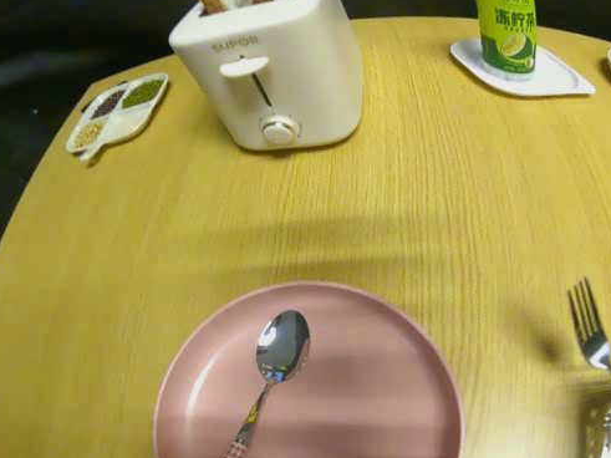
[request] What's the depth of the spot at pixel x=45, y=351 in this frame in cm?
[reply] approximately 31.4 cm
[request] In this picture, how far from the camera is the pink round plate at x=372, y=413 in cm?
[reply] approximately 22.0 cm
[request] Find the depth of the round yellow wooden table at x=447, y=202. In cm, please.
[reply] approximately 30.8 cm
[request] What's the camera depth reading for the spot at pixel x=426, y=393 in cm?
[reply] approximately 21.8 cm
